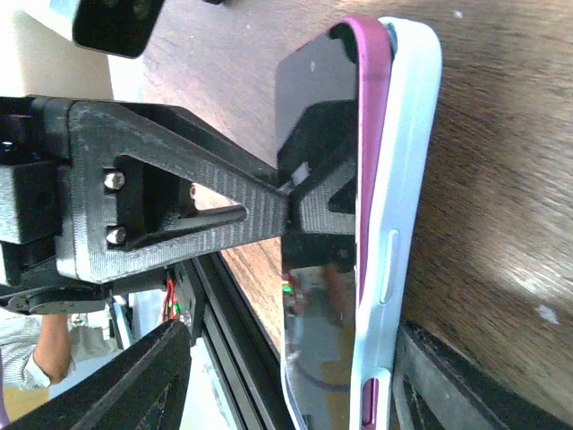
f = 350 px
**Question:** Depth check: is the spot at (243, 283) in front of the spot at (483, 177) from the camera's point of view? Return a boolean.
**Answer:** false

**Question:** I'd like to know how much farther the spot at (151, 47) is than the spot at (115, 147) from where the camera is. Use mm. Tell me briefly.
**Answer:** By about 319 mm.

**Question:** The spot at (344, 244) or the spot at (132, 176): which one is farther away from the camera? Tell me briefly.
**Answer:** The spot at (132, 176).

